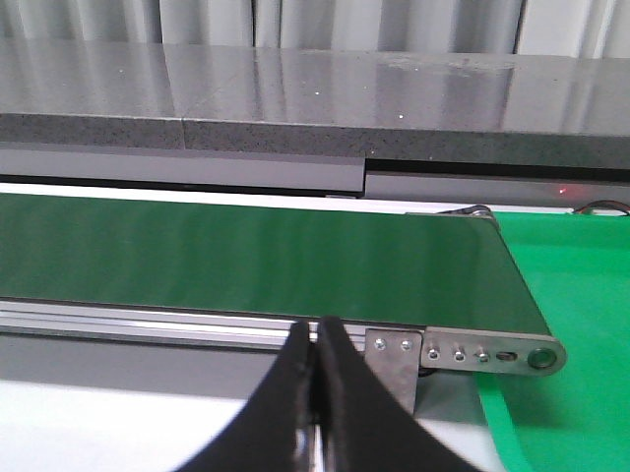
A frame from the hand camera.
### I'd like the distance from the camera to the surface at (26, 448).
0.29 m

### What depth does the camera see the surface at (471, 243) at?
0.38 m

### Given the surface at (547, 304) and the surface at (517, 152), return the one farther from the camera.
the surface at (517, 152)

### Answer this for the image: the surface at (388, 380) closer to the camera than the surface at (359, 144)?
yes

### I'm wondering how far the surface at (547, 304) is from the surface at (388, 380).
0.20 m

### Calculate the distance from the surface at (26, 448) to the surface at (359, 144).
0.43 m

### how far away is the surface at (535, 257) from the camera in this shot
0.48 m

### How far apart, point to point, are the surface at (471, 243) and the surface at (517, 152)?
0.23 m

